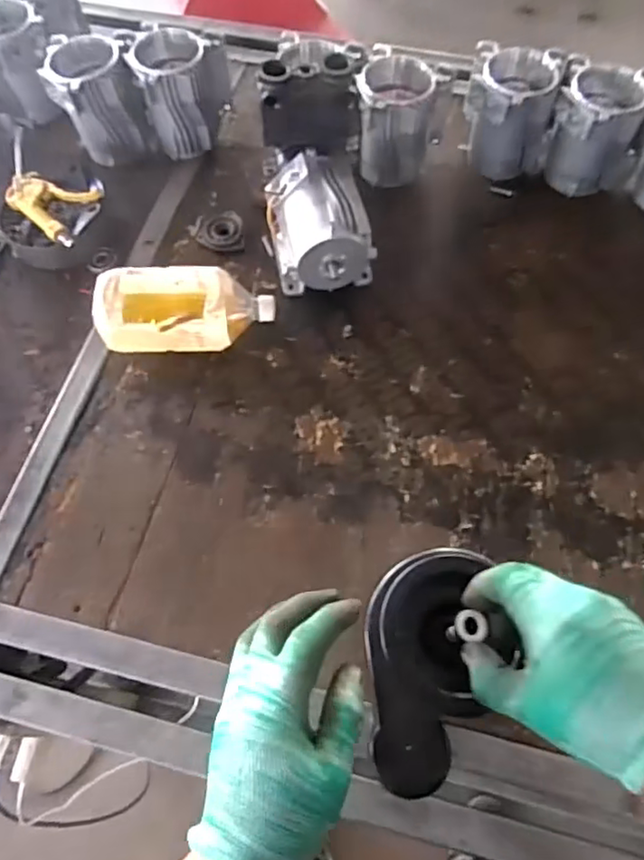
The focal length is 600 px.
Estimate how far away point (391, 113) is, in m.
0.793
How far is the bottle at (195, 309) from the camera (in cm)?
74.3
